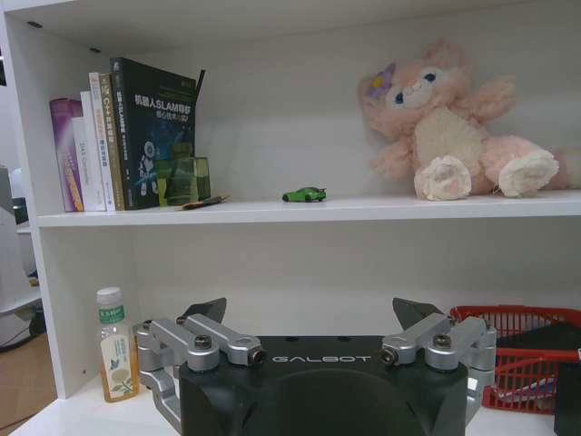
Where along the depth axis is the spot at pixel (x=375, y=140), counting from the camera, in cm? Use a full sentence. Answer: Looking through the camera, the spot at pixel (x=375, y=140) is about 70.8 cm away.
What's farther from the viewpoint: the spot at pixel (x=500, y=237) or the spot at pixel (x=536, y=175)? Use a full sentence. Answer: Between the spot at pixel (x=500, y=237) and the spot at pixel (x=536, y=175), the greater distance from the camera belongs to the spot at pixel (x=500, y=237).
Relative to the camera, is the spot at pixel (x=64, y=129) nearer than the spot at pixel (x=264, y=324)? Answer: yes
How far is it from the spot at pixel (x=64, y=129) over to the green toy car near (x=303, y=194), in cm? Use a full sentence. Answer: Going straight from the spot at pixel (x=64, y=129) to the green toy car near (x=303, y=194) covers 45.1 cm.
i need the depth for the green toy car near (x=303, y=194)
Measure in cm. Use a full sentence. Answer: The range from the camera to the green toy car near (x=303, y=194) is 60.7 cm.
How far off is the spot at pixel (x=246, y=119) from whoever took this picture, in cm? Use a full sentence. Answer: The spot at pixel (x=246, y=119) lies at roughly 75.7 cm from the camera.
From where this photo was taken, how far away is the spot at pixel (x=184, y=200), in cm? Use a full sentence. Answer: Looking through the camera, the spot at pixel (x=184, y=200) is about 67.6 cm away.
